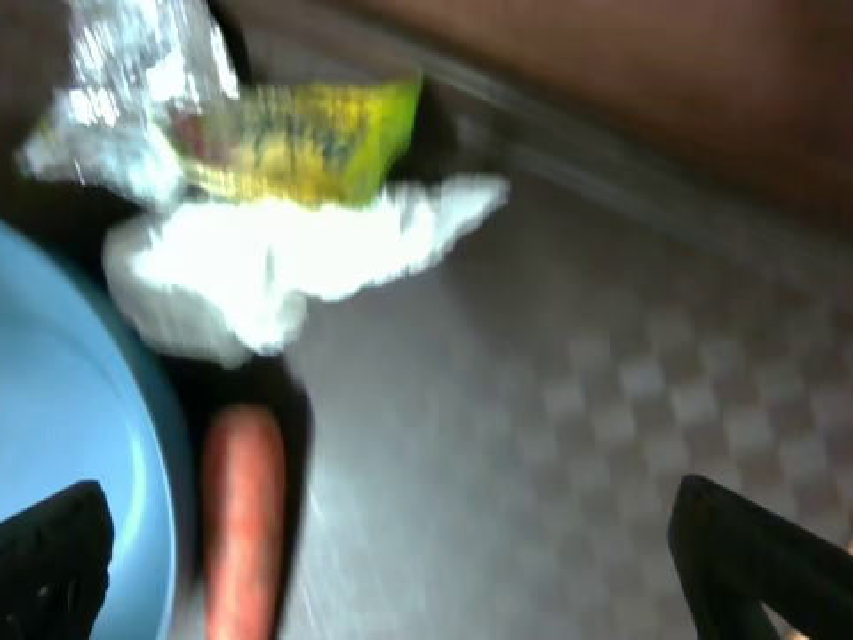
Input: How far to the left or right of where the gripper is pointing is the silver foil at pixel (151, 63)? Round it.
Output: 0.08 meters to the left.
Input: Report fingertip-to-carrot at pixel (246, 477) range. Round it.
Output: 0.10 meters.
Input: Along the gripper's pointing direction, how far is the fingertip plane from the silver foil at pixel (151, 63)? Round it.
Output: 0.14 meters.
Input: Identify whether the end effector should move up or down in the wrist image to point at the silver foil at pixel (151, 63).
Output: Up.
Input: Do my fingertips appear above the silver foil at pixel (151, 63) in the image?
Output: No.
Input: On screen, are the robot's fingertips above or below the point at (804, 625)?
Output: Above.
